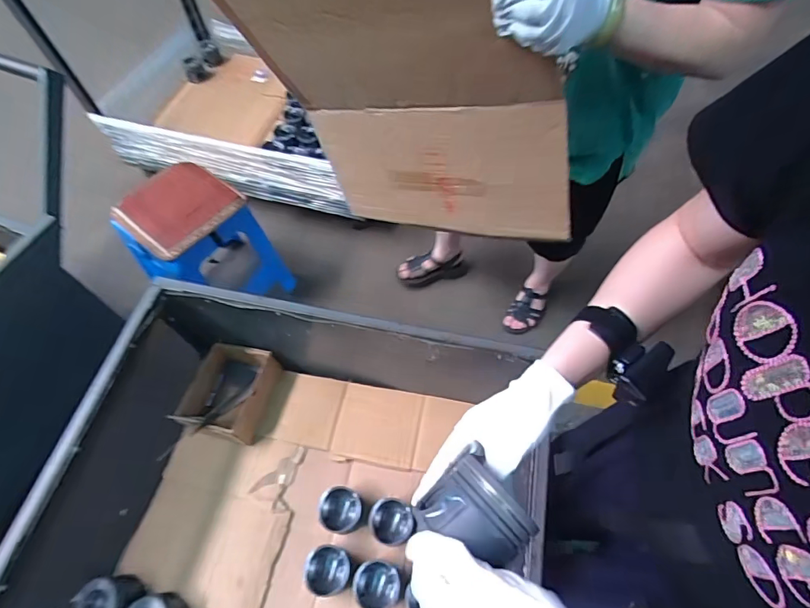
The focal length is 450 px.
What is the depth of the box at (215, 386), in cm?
107.0
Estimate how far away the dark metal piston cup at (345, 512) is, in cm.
92.6
